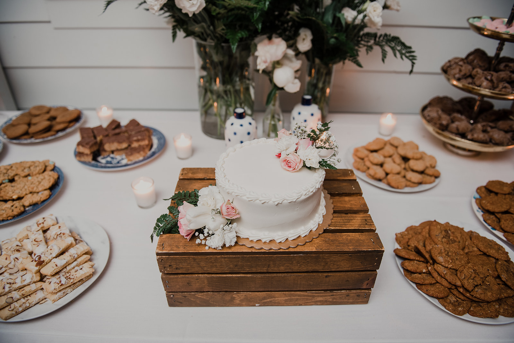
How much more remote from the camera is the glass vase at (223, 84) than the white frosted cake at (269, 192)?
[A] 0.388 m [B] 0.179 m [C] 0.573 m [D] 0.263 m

[A]

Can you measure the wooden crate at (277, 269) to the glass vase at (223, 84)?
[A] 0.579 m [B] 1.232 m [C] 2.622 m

[A]

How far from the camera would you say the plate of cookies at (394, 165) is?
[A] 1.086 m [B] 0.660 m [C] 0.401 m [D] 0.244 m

[A]

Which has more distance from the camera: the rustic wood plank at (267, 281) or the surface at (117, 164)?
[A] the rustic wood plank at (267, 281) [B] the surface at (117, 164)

[B]

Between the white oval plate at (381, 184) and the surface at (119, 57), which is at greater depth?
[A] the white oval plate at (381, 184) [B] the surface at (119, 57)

[B]

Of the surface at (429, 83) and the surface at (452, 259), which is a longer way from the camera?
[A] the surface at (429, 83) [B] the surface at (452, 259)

[A]

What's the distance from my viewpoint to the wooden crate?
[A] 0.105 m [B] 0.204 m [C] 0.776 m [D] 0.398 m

[C]

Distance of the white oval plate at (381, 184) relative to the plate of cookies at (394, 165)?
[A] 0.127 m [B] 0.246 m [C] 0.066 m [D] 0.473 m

[C]

